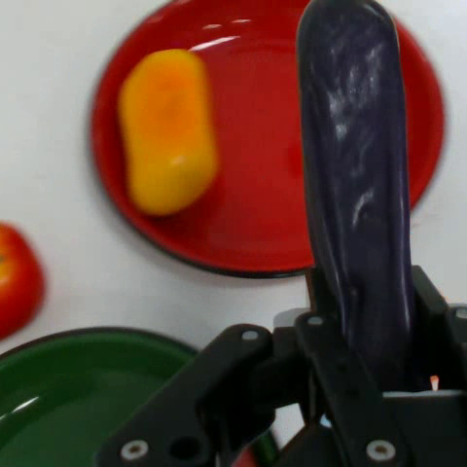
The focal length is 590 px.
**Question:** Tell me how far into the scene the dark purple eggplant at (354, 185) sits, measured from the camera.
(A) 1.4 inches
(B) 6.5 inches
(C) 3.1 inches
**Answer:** B

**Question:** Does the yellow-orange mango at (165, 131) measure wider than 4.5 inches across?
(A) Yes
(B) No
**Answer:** B

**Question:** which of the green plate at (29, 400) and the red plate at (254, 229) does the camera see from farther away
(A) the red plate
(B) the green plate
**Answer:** A

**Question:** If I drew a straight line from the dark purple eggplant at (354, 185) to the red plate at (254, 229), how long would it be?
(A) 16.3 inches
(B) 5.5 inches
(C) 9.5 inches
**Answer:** C

